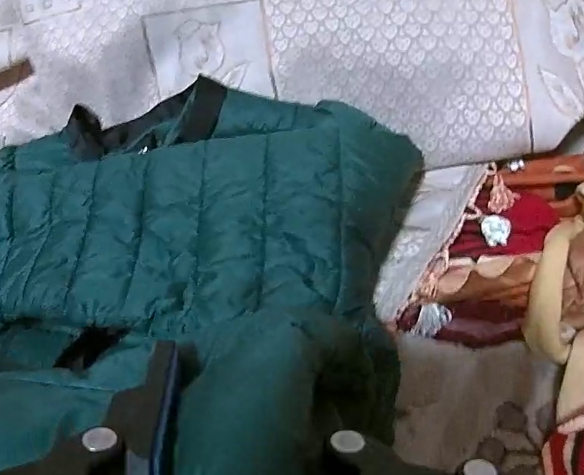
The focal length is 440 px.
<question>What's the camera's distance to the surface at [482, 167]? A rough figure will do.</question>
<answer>34 cm.</answer>
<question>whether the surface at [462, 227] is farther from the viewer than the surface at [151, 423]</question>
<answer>Yes.</answer>
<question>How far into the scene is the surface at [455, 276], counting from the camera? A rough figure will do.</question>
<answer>31 cm.</answer>
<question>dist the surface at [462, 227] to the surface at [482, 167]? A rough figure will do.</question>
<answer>6 cm.</answer>
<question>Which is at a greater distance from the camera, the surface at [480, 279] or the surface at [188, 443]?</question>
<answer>The surface at [480, 279].</answer>
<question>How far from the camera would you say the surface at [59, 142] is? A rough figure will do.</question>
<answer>41 cm.</answer>
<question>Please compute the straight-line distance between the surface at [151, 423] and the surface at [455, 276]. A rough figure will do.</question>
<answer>27 cm.</answer>
